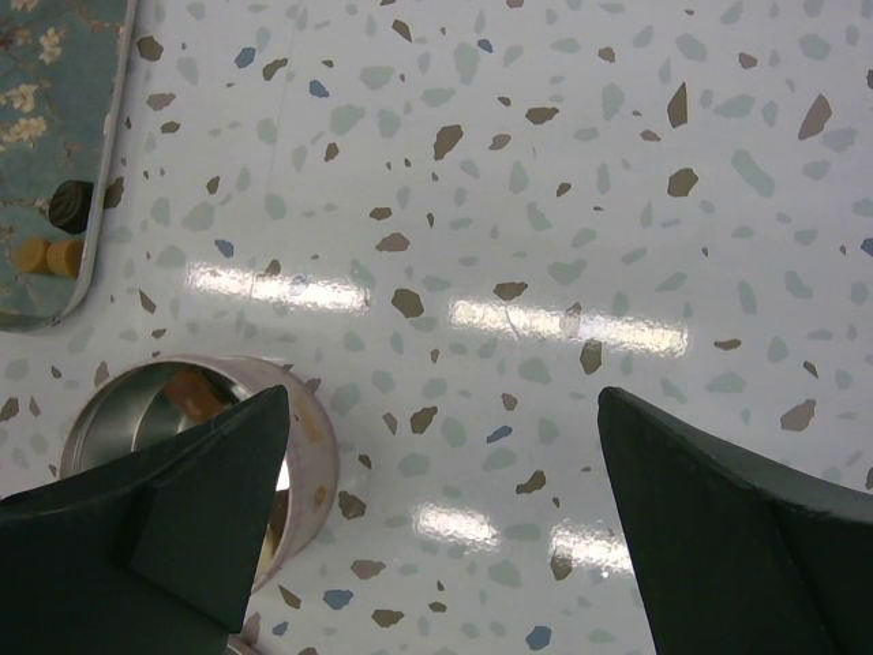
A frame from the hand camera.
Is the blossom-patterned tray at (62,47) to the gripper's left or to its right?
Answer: Left!
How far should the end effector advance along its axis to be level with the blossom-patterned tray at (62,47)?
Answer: It's 0.301 metres.
